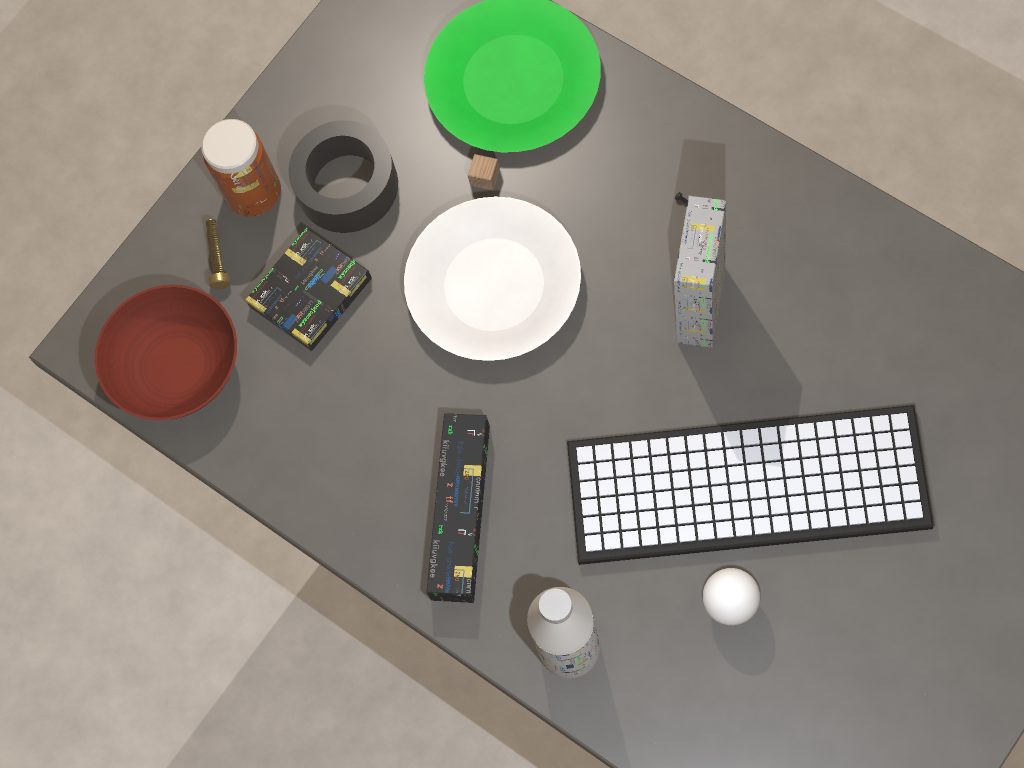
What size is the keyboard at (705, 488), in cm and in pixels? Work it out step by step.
Real size ~ 35.6 cm
Opposite edges: (573, 502), (923, 467)
Apparent size = sqrt((923 - 573)**2 + (502 - 467)**2) = 352 px
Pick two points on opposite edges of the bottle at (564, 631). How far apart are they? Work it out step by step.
Real size ~ 5.9 cm
Opposite edges: (534, 642), (594, 622)
Apparent size = sqrt((594 - 534)**2 + (642 - 622)**2) = 63 px
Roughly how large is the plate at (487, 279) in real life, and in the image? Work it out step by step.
Real size ~ 18.9 cm
Opposite edges: (404, 279), (580, 279)
Apparent size = 580 - 404 = 176 px
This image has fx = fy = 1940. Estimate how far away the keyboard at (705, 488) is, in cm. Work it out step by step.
Depth = focal length * real size / apparent size = 1940 * 35.6 / 352 = 196.2 cm
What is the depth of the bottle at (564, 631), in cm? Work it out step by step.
Depth = focal length * real size / apparent size = 1940 * 5.9 / 63 = 181.7 cm
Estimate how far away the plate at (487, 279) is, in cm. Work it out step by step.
Depth = focal length * real size / apparent size = 1940 * 18.9 / 176 = 208.3 cm
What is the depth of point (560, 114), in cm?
214.5
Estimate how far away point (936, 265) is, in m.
2.052
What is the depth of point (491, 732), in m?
2.778
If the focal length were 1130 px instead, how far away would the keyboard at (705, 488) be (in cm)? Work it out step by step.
Depth = focal length * real size / apparent size = 1130 * 35.6 / 352 = 114.3 cm
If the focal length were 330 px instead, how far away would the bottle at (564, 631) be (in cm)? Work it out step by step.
Depth = focal length * real size / apparent size = 330 * 5.9 / 63 = 30.9 cm
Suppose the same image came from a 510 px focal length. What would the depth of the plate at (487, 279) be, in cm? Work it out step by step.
Depth = focal length * real size / apparent size = 510 * 18.9 / 176 = 54.8 cm
